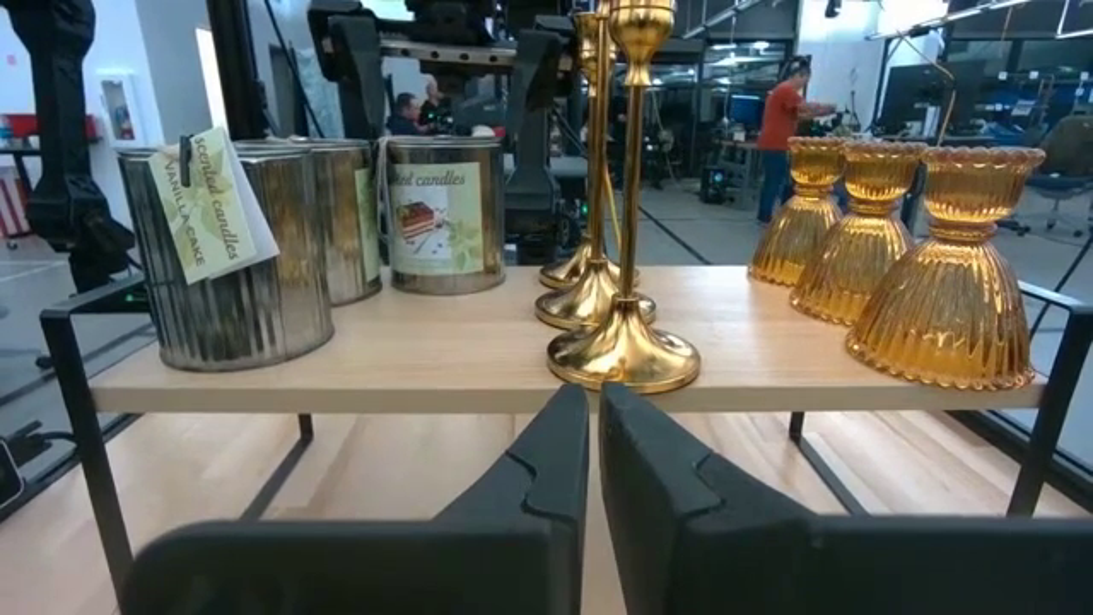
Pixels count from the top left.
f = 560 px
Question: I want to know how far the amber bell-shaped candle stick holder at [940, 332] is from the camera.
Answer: 23.4 cm.

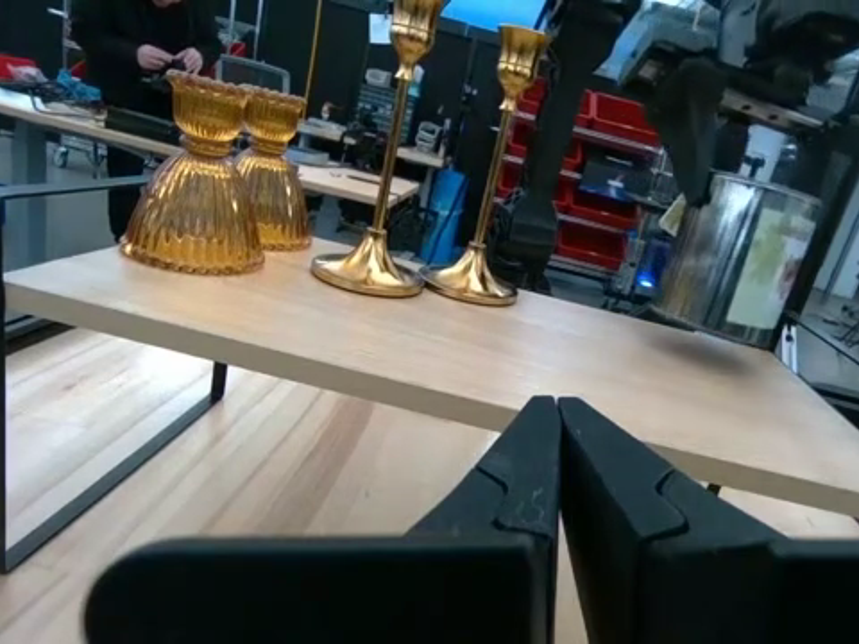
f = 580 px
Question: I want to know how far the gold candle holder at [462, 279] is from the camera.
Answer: 36.9 cm.

